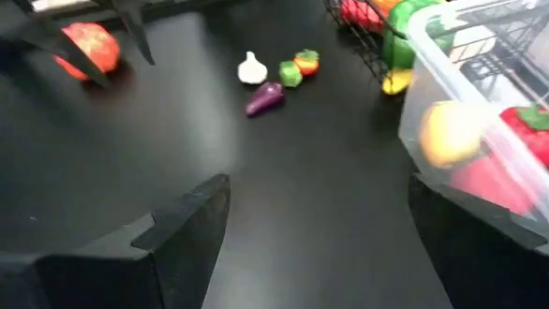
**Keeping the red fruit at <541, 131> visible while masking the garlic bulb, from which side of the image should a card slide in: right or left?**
Left

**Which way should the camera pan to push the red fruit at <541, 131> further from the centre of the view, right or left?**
Left

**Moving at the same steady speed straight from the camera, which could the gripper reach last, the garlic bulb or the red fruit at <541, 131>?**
The garlic bulb

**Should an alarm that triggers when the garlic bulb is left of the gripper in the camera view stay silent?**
No

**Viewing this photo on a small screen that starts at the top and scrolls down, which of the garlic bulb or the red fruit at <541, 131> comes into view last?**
The red fruit

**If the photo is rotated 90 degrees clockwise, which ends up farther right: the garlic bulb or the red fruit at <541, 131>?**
The garlic bulb

